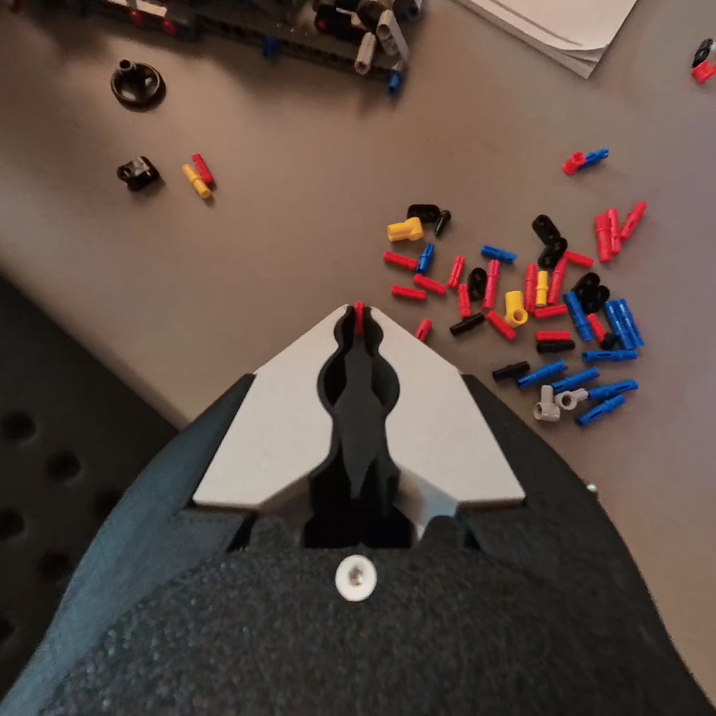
[request] Where along the depth axis is point (471, 504), counting from the camera? Round it.
[reply] ~6 centimetres.
[request] Give an estimate of the distance between the black wheel hub at (137, 83) and point (674, 223). Round it.
[reply] ~28 centimetres.
[request] I'm checking: point (469, 665) further than 3.1 centimetres from the camera? Answer yes or no.
[reply] Yes.
[request] How far is the black wheel hub at (137, 83) from me, looking through this camera? Round it.
[reply] ~16 centimetres.
[request] Give me the range from the camera to point (674, 223). Round it.
[reply] ~17 centimetres.
[request] Any idea how far point (469, 665) is from point (199, 64)? Round it.
[reply] ~24 centimetres.
